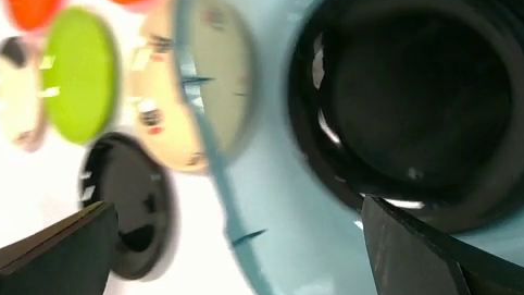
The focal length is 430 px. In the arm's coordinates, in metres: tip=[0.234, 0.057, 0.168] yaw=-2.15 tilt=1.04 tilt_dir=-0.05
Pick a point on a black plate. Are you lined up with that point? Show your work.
Black plate: pixel (120, 175)
Where the gripper would land if lowered vertically: (393, 177)
Error right in the picture ≈ -0.296 m
Error up in the picture ≈ -0.013 m
Picture right, in the arm's axes = (cos(yaw), sin(yaw)) = (cos(-2.15), sin(-2.15)) = (-0.547, -0.837)
Picture up, in the arm's axes = (-sin(yaw), cos(yaw)) = (0.837, -0.547)
Move = error right × picture right + error up × picture up = -0.296 × (-0.547, -0.837) + (-0.013) × (0.837, -0.547) = (0.151, 0.255) m
Goal = tip + move = (0.234, 0.057) + (0.151, 0.255) = (0.385, 0.312) m
Distance to move = √(0.151² + 0.255²) = 0.296 m
Lined up (within 0.02 m)? 0.296 ≥ 0.02, so no
